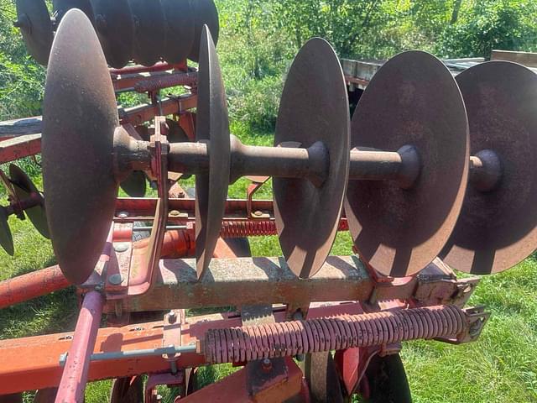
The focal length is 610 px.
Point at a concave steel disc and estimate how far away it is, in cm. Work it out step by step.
Pixel: (79, 148)
Edges: (76, 9), (79, 281)
Size in the image = √((79 - 76)² + (281 - 9)²) = 272 px
Physical size ≈ 48.9 cm
Depth = focal length × physical size / size in the image = 610 × 48.9 / 272 = 109.7 cm
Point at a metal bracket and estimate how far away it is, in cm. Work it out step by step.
Pixel: (472, 328)
Edges: (453, 343), (485, 311)
Size in the image = √((485 - 453)² + (343 - 311)²) = 45 px
Physical size ≈ 9.4 cm
Depth = focal length × physical size / size in the image = 610 × 9.4 / 45 = 127.4 cm
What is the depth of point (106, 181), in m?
1.157
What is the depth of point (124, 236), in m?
1.356
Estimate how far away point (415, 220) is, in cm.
127.4
